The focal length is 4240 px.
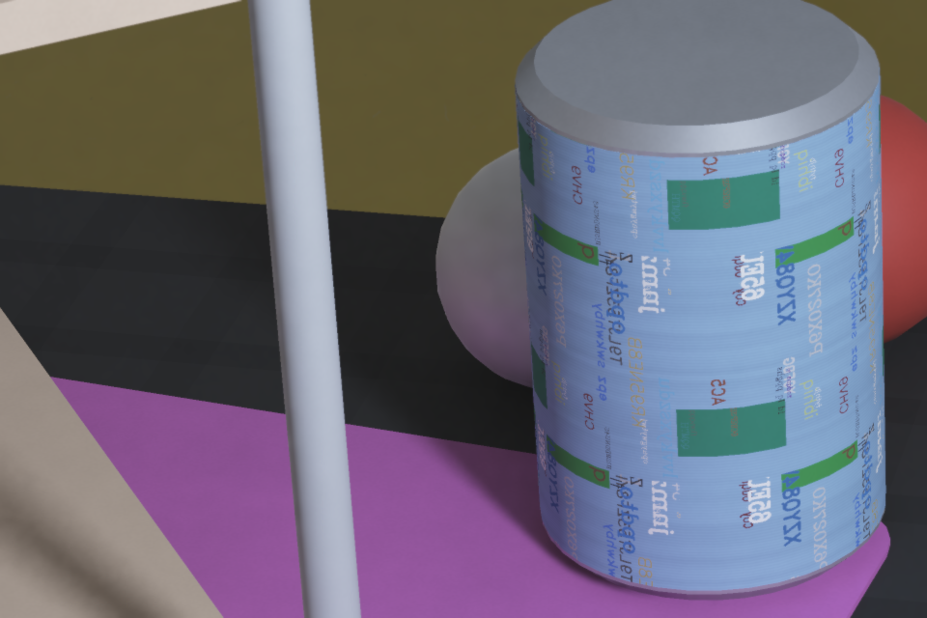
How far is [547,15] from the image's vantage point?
270.0cm

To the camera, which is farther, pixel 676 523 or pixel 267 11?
pixel 676 523

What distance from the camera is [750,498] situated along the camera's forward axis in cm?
86.8

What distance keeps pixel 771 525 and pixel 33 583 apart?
15.5 centimetres

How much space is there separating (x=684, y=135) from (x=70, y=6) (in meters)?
0.157

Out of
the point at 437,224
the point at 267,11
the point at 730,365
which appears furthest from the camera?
the point at 437,224

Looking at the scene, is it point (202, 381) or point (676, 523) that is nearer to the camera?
point (676, 523)

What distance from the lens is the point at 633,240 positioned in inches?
33.18

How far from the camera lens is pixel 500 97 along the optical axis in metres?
2.598

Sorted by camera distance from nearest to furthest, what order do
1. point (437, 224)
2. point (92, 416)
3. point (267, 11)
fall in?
1. point (267, 11)
2. point (92, 416)
3. point (437, 224)

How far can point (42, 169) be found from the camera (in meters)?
2.548

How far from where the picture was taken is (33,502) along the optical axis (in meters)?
0.918

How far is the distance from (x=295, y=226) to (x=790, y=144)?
0.414ft

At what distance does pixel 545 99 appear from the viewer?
84.9cm

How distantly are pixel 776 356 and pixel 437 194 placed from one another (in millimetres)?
1636

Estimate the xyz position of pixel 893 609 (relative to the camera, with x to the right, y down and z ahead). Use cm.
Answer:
(8.9, 6.2, 87.9)

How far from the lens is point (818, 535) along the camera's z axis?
879 millimetres

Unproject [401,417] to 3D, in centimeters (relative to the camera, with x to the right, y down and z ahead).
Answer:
(-1.4, 2.5, 96.2)

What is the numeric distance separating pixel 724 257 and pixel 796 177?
0.070ft

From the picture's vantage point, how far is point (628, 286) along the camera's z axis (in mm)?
848

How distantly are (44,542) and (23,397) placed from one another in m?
0.064

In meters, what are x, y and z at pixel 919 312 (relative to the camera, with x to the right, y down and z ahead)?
(0.103, 0.001, 0.959)

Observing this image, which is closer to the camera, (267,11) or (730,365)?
(267,11)
